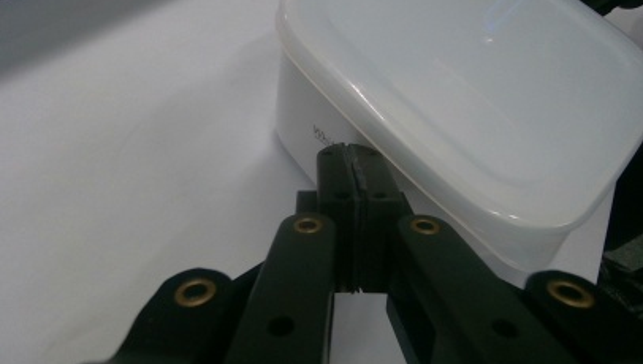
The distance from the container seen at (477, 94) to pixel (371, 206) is five centimetres.
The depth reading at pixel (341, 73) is ten centimetres.
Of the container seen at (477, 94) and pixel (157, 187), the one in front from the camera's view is the container seen at (477, 94).
